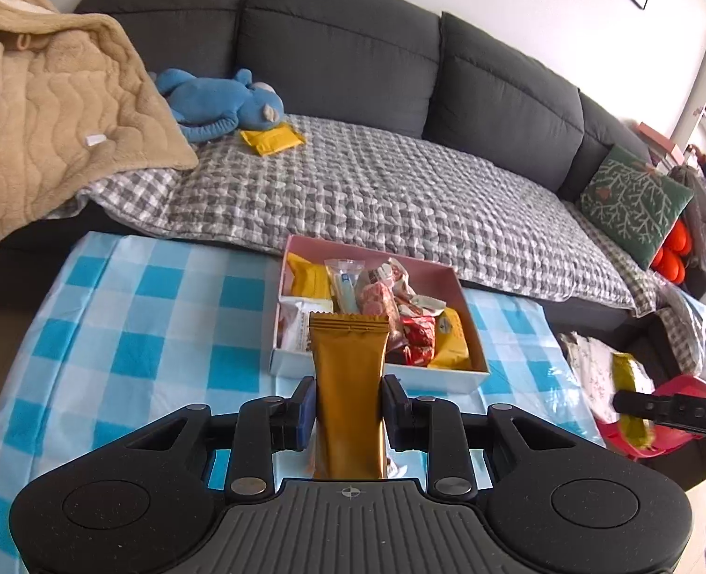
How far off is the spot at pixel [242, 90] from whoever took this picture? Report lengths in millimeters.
~631 mm.
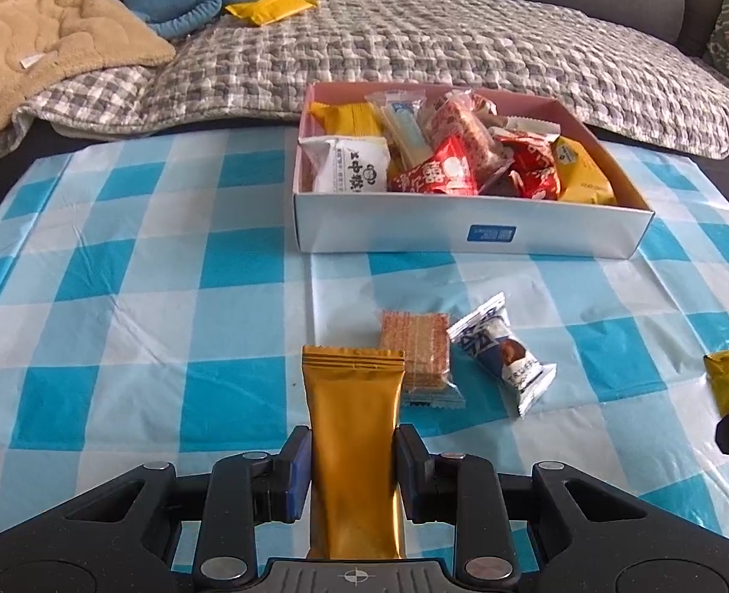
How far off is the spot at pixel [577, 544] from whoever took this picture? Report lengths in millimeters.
~60 mm.
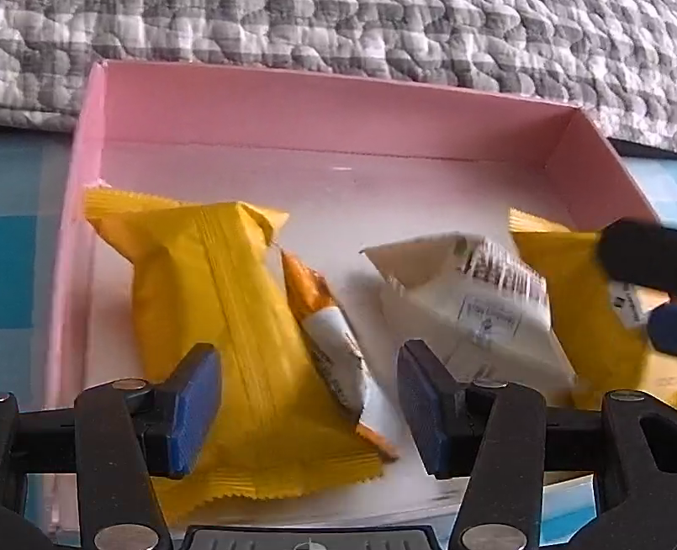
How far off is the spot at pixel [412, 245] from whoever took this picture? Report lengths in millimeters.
~213 mm.
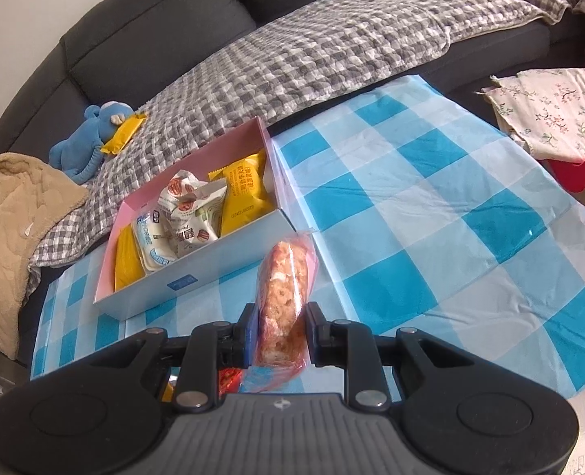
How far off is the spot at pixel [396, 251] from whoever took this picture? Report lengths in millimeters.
~227 mm.
